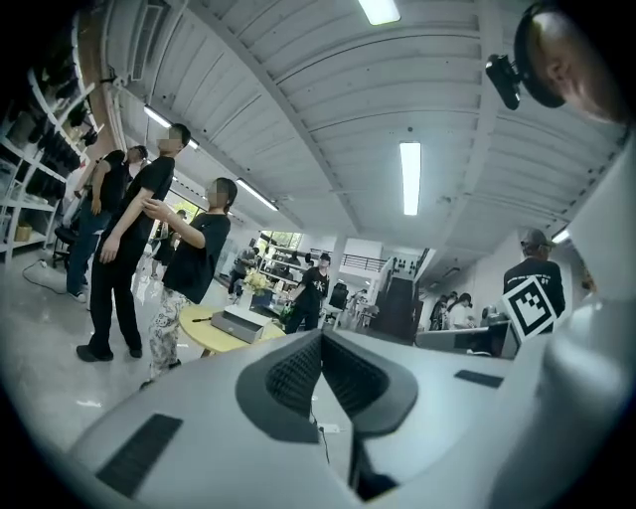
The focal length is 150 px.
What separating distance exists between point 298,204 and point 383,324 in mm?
4785

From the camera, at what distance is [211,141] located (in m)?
2.090

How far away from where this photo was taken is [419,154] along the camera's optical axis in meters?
1.089

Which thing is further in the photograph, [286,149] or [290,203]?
[290,203]

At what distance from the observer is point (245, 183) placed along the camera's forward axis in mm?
2697

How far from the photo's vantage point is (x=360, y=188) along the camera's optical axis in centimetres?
245.1

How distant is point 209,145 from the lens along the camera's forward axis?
2.119 m

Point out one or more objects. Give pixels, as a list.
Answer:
- box (237, 323)

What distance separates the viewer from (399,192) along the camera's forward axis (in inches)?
86.26

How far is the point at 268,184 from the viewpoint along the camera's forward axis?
3.181 m

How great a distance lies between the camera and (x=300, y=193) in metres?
3.203

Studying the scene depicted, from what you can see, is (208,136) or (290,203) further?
(290,203)

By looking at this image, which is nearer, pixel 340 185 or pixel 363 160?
pixel 363 160

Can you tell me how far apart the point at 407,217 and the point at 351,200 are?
121.2 cm

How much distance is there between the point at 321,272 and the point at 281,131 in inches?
85.11

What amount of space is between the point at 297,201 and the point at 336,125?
2224 mm

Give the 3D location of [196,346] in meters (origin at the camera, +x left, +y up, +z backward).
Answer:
(1.337, -0.997, -1.222)

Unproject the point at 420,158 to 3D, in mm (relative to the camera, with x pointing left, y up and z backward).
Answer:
(-993, 943, -1127)
